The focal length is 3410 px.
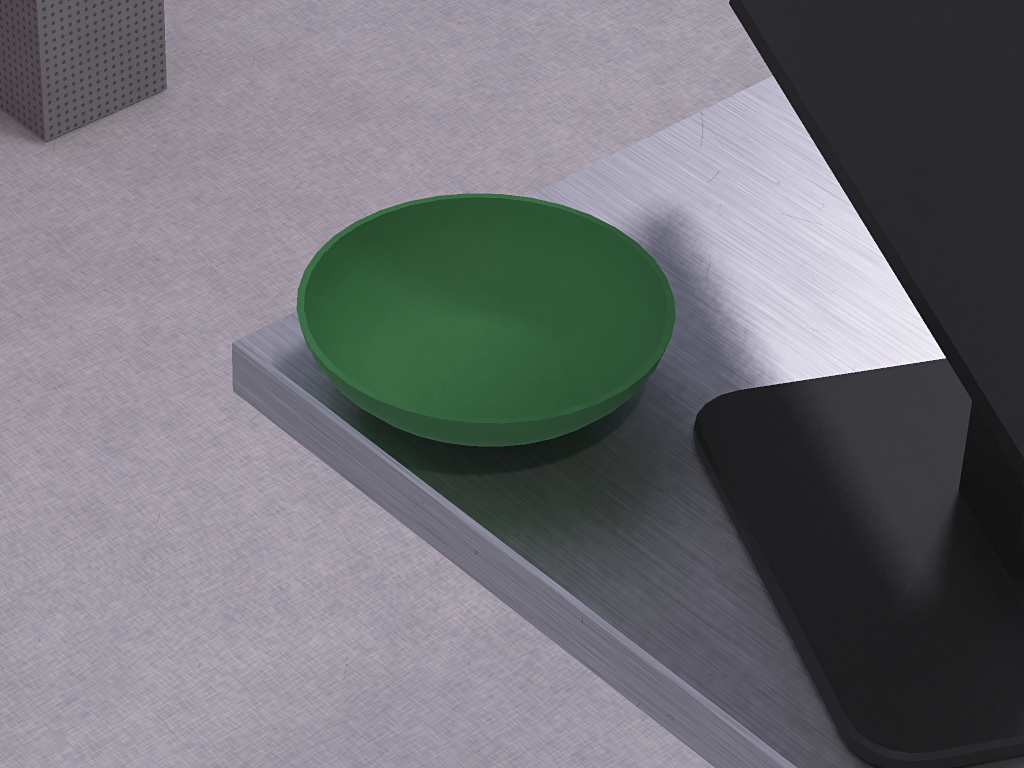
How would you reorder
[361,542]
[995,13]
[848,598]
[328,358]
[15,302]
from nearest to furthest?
[995,13]
[848,598]
[328,358]
[361,542]
[15,302]

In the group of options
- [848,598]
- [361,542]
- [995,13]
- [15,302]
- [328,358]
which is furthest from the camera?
[15,302]

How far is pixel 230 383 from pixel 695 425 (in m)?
1.271

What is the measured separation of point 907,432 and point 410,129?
155.3 cm

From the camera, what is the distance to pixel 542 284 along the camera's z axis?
4.752 feet

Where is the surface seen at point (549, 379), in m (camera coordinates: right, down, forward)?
(0.016, -0.002, 1.411)

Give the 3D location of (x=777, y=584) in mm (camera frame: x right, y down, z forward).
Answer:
(102, 77, 1308)

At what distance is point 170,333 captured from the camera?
8.747ft

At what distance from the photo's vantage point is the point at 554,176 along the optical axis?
2851mm

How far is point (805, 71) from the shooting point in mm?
1429

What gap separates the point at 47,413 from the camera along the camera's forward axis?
8.478ft

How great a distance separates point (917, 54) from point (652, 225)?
0.755 feet

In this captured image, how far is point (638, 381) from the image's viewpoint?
4.455ft

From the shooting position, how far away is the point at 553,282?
4.748 feet

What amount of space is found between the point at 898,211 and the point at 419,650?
1100 mm

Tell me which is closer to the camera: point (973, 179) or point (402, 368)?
point (973, 179)

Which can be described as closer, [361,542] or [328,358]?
[328,358]

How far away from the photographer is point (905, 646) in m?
1.283

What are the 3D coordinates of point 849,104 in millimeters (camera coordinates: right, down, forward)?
(137, -113, 1383)

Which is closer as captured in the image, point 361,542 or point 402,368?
point 402,368

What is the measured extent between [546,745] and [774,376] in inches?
36.94

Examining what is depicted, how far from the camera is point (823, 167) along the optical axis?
154.5cm

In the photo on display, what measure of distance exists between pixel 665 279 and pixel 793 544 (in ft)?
0.466
